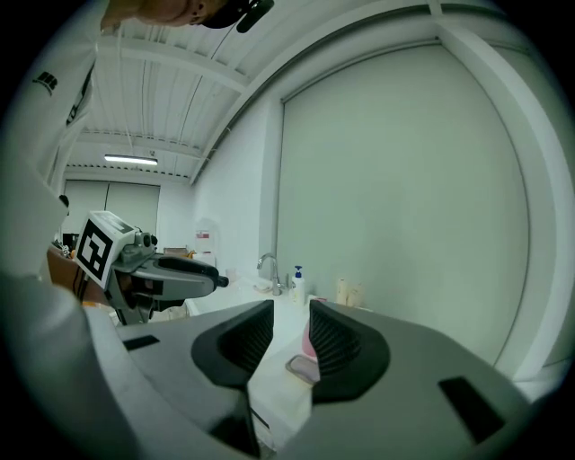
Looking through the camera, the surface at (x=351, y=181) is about 71 centimeters away.
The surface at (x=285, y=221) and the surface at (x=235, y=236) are 57 centimeters apart.
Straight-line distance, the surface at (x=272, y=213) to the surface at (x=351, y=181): 63 centimeters.
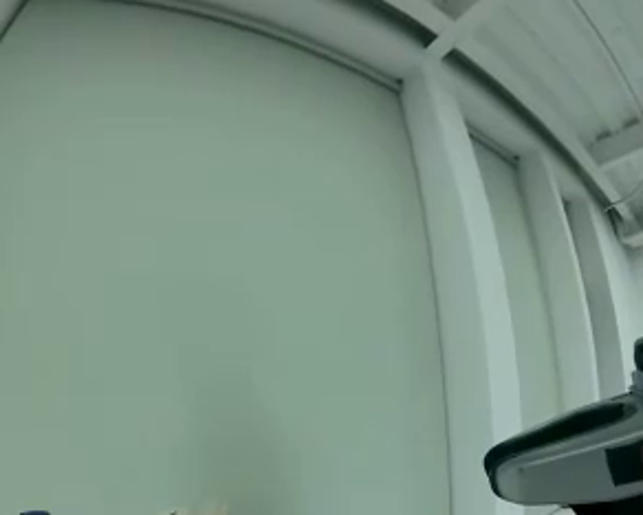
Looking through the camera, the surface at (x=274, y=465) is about 70 centimeters away.
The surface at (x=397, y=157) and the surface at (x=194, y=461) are 137 centimeters apart.
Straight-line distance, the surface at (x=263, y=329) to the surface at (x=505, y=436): 91 centimeters.
